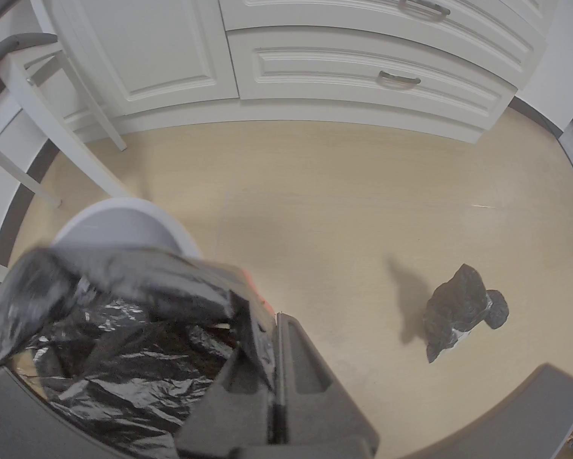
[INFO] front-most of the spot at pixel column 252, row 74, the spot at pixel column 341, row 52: the spot at pixel column 341, row 52
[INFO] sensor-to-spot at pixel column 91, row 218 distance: 5 inches
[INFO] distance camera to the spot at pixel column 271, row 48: 13 inches
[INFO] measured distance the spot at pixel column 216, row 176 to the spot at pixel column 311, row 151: 10 inches
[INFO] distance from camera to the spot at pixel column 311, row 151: 19 inches
